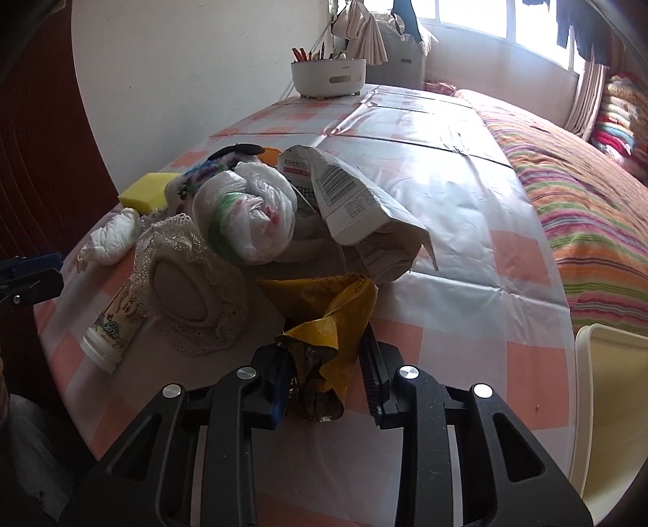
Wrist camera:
Operator: How far into the scene is the yellow snack wrapper near [324, 320], counting from the camera?
(A) 0.089 m
(B) 0.043 m
Robot: A
Operator: Could you work out the distance between the checked tablecloth near [465, 226] and the surface at [308, 73]?
(A) 0.196 m
(B) 0.595 m
(C) 0.113 m
(D) 0.342 m
Robot: B
Operator: How far are the grey carton near [357, 202] and the surface at [535, 249] from each other?
(A) 0.052 m
(B) 0.188 m
(C) 0.098 m
Robot: B
